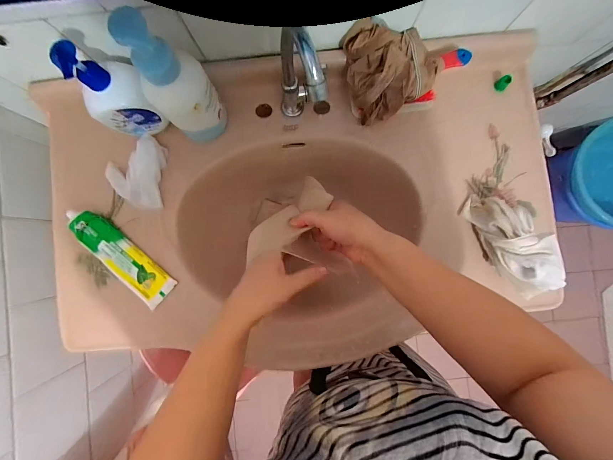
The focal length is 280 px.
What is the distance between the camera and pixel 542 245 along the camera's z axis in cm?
36.8

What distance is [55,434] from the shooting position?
1.696 feet

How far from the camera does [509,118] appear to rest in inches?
17.64

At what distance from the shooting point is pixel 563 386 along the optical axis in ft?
0.742

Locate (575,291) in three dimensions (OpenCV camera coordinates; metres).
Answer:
(1.064, 0.245, 1.111)

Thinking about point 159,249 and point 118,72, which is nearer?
point 118,72

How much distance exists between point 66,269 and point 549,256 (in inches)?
27.83

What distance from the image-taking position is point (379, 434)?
0.757ft

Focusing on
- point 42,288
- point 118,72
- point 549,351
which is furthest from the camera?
point 42,288

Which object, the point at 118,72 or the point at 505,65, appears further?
the point at 505,65

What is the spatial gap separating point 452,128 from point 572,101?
607 millimetres

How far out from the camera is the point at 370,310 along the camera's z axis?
1.433 ft

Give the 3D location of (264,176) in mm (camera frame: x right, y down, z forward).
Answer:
(-79, -100, 526)

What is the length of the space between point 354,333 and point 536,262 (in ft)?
0.878

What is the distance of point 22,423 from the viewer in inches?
18.23

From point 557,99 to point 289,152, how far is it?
22.22 inches

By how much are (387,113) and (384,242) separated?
0.724 feet

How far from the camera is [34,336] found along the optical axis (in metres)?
0.497

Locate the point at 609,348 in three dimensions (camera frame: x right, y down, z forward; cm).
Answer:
(119.2, 46.6, 110.3)

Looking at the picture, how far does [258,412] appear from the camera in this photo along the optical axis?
45.92 inches

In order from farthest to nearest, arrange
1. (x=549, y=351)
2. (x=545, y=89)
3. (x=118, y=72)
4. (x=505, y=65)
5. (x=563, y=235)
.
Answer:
(x=563, y=235), (x=545, y=89), (x=505, y=65), (x=118, y=72), (x=549, y=351)

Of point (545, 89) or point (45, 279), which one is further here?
point (545, 89)

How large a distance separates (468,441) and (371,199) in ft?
1.171
